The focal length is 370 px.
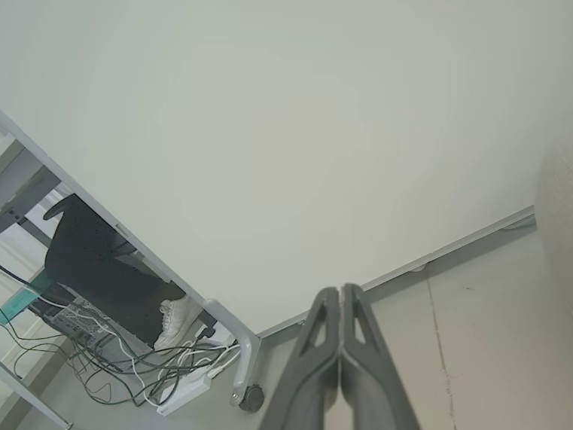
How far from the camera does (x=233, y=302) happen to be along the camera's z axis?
971mm

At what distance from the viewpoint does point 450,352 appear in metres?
0.662

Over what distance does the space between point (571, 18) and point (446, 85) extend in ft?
0.704

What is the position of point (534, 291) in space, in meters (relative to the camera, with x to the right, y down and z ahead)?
(0.480, 0.145, 0.646)

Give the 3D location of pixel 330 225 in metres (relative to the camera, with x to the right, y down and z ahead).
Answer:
(0.096, 0.024, 0.817)

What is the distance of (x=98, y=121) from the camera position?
781 mm

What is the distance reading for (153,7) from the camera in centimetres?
67.0

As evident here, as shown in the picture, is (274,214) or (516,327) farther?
(274,214)

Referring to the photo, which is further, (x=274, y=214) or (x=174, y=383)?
(x=174, y=383)

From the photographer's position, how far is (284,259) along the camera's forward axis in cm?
88.0

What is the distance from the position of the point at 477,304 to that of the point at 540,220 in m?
0.348

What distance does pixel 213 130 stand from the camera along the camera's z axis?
0.754 m

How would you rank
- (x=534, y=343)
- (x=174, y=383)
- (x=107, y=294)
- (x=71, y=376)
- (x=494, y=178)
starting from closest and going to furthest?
1. (x=534, y=343)
2. (x=494, y=178)
3. (x=174, y=383)
4. (x=107, y=294)
5. (x=71, y=376)

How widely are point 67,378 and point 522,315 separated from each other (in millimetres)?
2381

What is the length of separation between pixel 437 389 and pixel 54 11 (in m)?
0.927

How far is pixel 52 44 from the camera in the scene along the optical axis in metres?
0.723

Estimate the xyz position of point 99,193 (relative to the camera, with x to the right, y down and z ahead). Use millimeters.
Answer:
(-397, -43, 861)

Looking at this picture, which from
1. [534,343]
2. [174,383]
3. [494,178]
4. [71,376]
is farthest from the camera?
[71,376]

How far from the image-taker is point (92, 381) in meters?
1.812

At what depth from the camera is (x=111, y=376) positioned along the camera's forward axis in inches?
66.38

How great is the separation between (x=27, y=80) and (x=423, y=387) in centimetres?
92.9

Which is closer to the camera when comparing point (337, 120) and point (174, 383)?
point (337, 120)

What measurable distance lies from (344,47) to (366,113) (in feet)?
0.371
